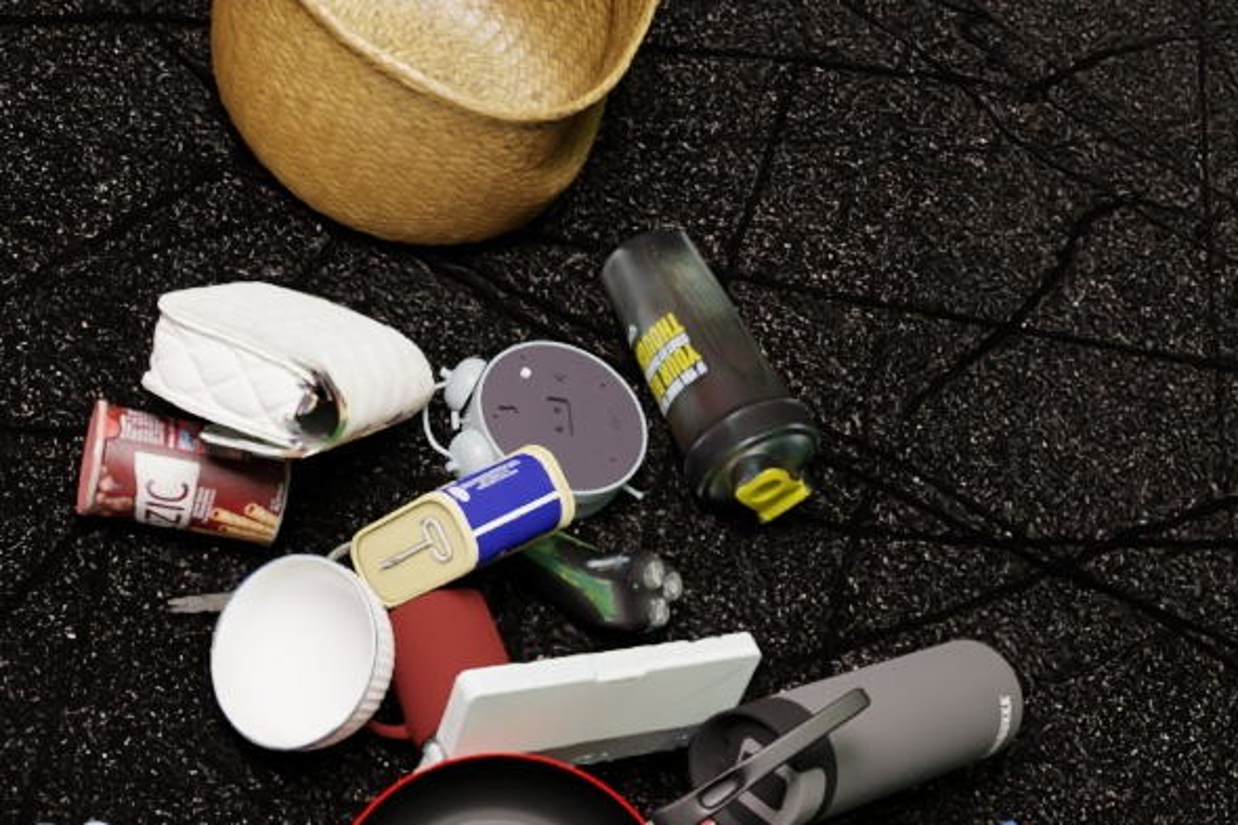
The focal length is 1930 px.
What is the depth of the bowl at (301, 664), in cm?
116.0
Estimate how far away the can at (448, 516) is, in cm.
120.5
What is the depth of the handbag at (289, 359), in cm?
120.5
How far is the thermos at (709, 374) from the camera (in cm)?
136.2
